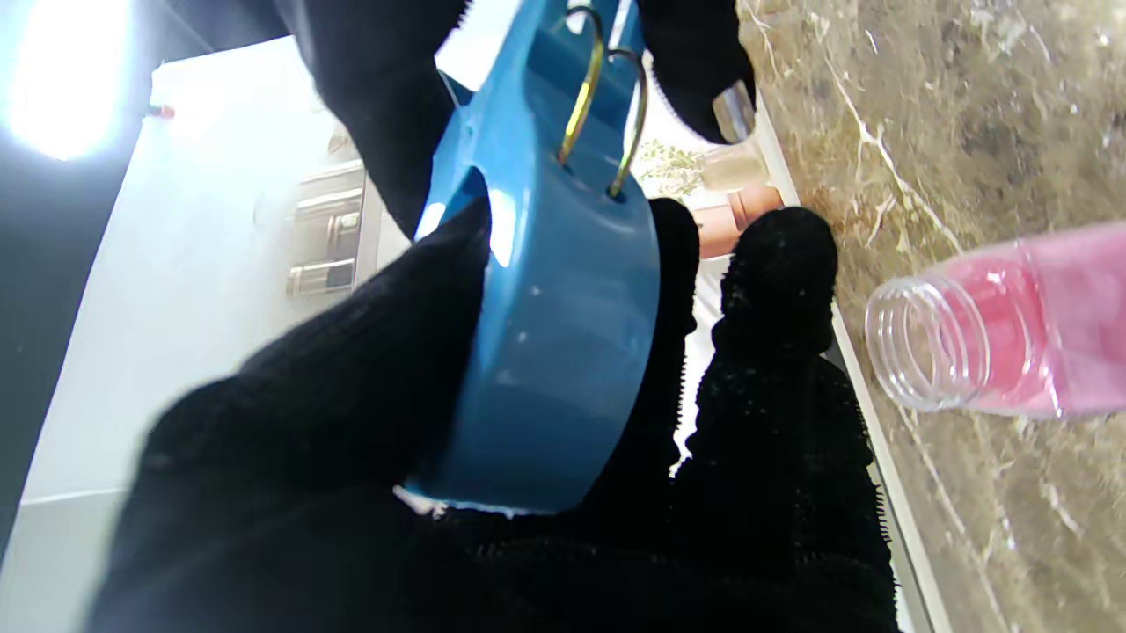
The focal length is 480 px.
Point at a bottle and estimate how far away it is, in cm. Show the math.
Pixel: (995, 325)
Opposite edges: (994, 244), (994, 414)
Size in pixels = 414 - 244 = 170 px
Actual size ≈ 5.7 cm
Depth = focal length × actual size / size in pixels = 480 × 5.7 / 170 = 16.1 cm
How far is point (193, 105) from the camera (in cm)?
99.3
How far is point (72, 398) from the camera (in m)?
0.758
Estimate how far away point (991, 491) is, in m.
0.325
